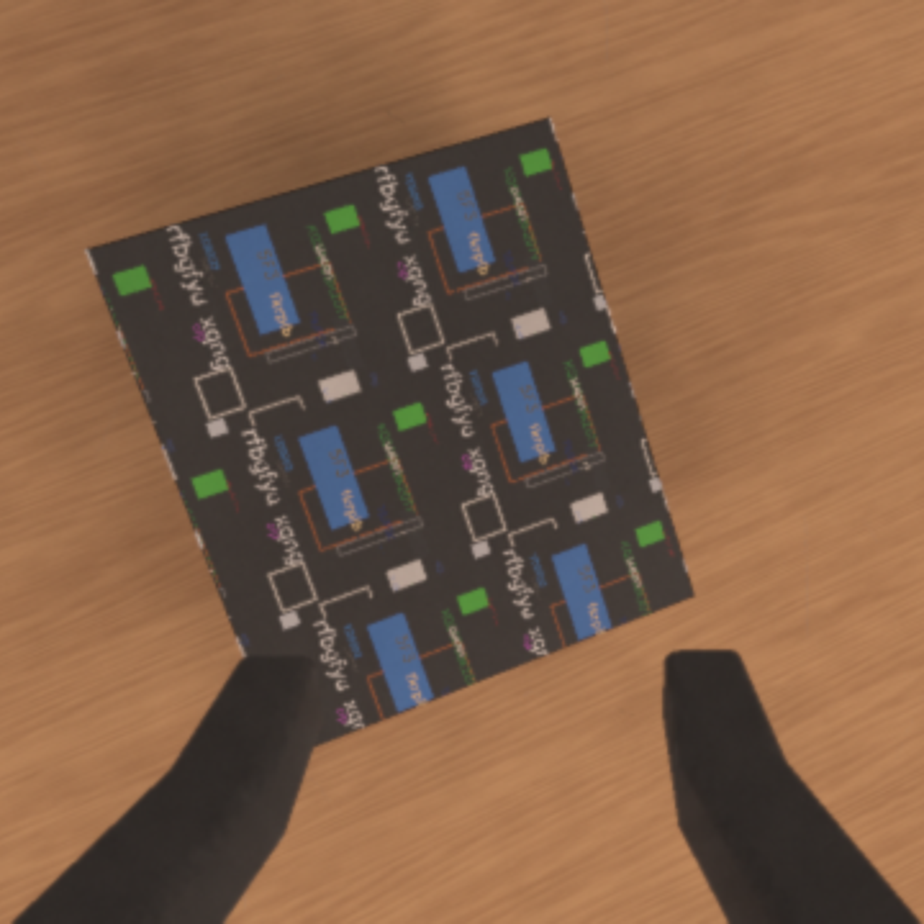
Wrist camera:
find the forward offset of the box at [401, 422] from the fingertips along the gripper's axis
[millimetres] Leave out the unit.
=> 178
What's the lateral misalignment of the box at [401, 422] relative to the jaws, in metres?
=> left: 0.038
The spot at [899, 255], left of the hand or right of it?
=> right
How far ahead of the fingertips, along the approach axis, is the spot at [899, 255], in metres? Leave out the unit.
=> 0.340
